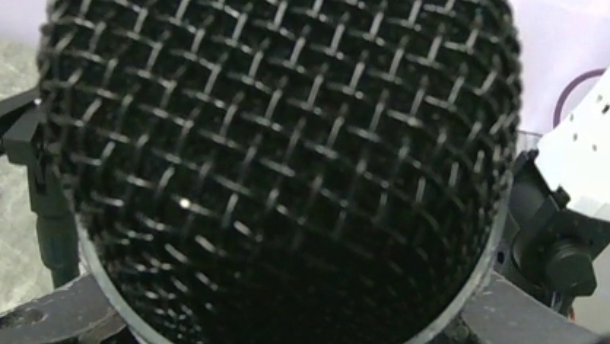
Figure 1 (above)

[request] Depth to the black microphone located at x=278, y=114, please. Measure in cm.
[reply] 6.9 cm
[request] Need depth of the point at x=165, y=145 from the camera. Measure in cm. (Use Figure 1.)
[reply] 6.9 cm
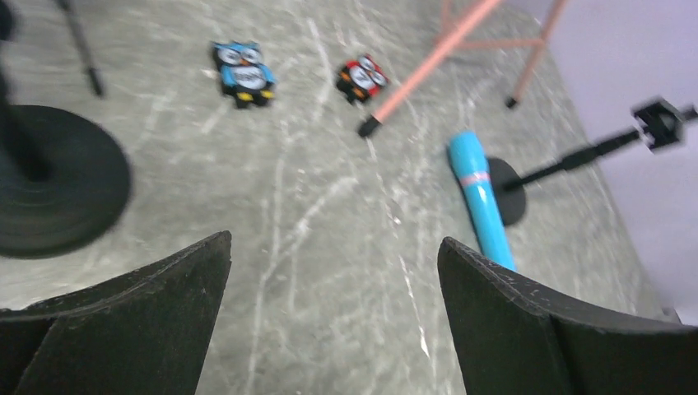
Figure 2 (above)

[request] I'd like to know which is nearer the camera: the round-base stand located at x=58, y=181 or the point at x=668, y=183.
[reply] The round-base stand located at x=58, y=181
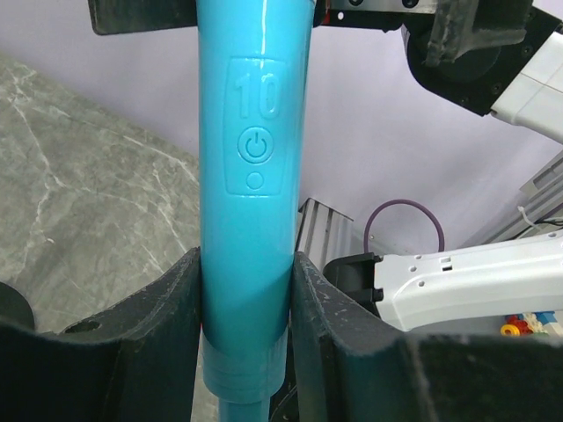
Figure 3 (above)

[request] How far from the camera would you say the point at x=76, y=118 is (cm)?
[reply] 55.1 cm
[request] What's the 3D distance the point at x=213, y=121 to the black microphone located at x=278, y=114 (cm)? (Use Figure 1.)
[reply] 0.7 cm
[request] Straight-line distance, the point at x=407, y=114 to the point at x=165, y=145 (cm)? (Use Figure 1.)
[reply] 2.7 cm
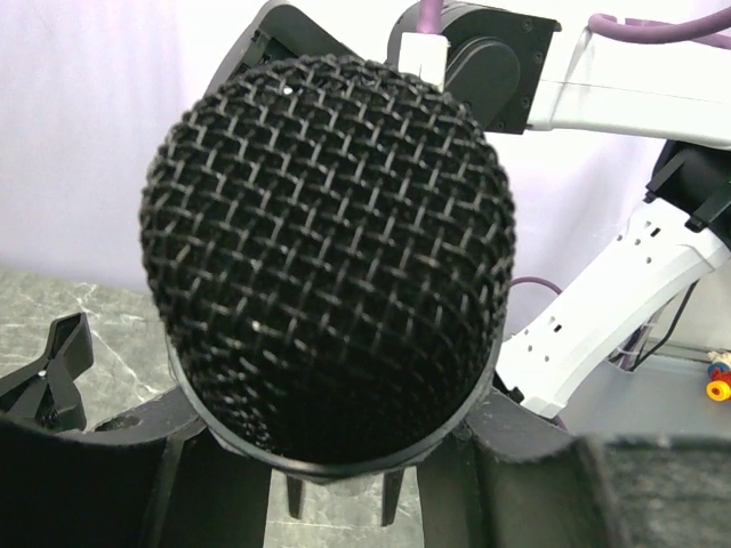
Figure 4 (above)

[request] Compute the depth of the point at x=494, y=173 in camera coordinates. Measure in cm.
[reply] 8.0 cm
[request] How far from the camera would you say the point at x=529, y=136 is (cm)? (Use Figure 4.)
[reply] 61.0 cm
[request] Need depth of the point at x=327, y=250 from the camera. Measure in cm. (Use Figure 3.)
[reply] 61.8 cm
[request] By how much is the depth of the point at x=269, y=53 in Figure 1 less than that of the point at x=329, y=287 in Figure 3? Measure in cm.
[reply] 3.4 cm
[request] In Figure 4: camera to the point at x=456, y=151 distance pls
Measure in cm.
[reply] 7.8 cm
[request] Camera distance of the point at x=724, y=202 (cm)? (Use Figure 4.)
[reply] 33.7 cm
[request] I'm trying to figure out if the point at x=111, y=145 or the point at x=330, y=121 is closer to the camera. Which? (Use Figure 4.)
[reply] The point at x=330, y=121
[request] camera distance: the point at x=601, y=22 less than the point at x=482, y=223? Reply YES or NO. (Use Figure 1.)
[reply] NO
